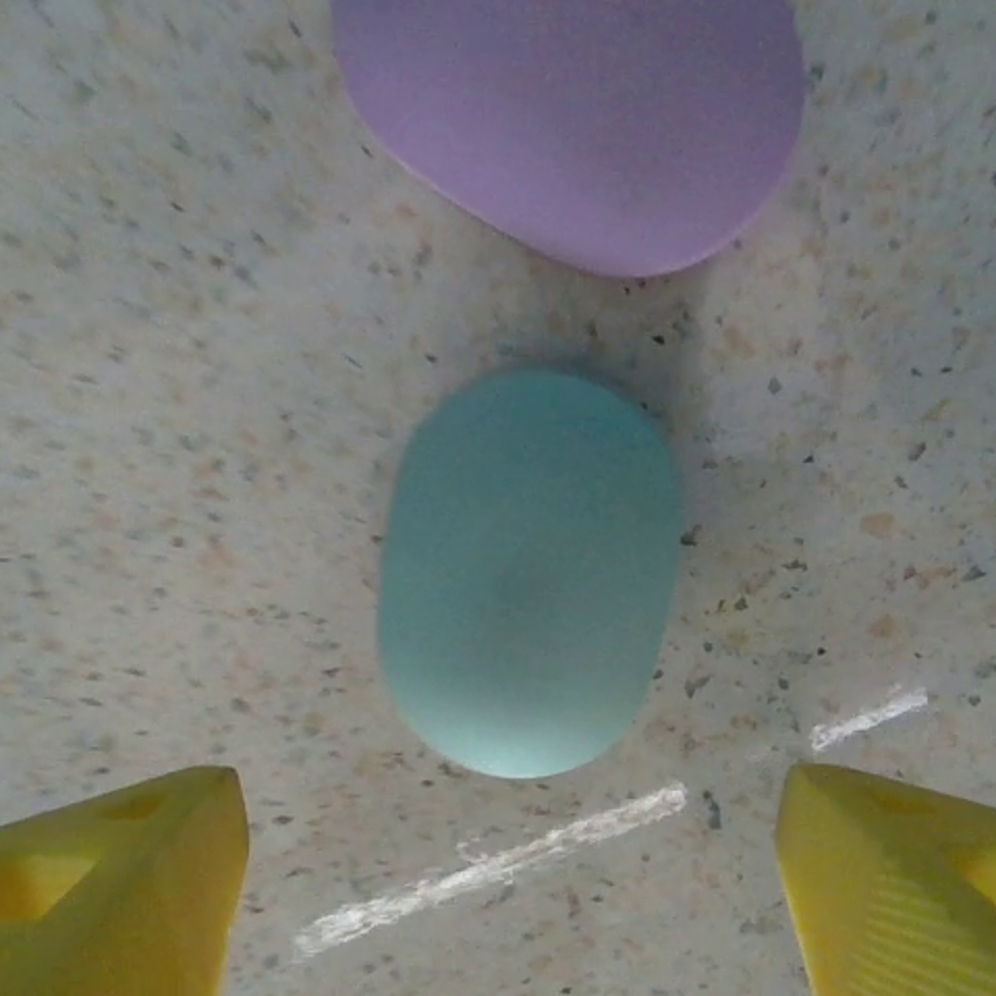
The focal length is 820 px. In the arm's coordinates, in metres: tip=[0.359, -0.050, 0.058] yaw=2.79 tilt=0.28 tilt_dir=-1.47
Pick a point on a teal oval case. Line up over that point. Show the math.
Teal oval case: at (530, 573)
Going straight down, the gripper lands at: (529, 721)
Error right in the image ≈ 0.000 m
Error up in the image ≈ 0.021 m
Image right, in the arm's axes = (cos(yaw), sin(yaw)) = (cos(2.79), sin(2.79)) = (-0.939, 0.344)
Image up, in the arm's axes = (-sin(yaw), cos(yaw)) = (-0.344, -0.939)
Move = error right * image right + error up * image up = 0.000 * (-0.939, 0.344) + 0.021 * (-0.344, -0.939) = (-0.007, -0.020) m
New position = tip + move = (0.359, -0.050) + (-0.007, -0.020) = (0.352, -0.070) m
Distance to move = sqrt((-0.007)^2 + (-0.020)^2) = 0.021 m
Lined up before moving (within 0.02 m)? 0.021 >= 0.02, so no
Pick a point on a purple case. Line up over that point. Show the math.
Purple case: at (579, 125)
Going straight down, the gripper lands at: (529, 721)
Error right in the image ≈ 0.006 m
Error up in the image ≈ 0.077 m
Image right, in the arm's axes = (cos(yaw), sin(yaw)) = (cos(2.79), sin(2.79)) = (-0.939, 0.344)
Image up, in the arm's axes = (-sin(yaw), cos(yaw)) = (-0.344, -0.939)
Move = error right * image right + error up * image up = 0.006 * (-0.939, 0.344) + 0.077 * (-0.344, -0.939) = (-0.032, -0.070) m
New position = tip + move = (0.359, -0.050) + (-0.032, -0.070) = (0.327, -0.120) m
Distance to move = sqrt((-0.032)^2 + (-0.070)^2) = 0.077 m
Lined up before moving (within 0.02 m)? 0.077 >= 0.02, so no
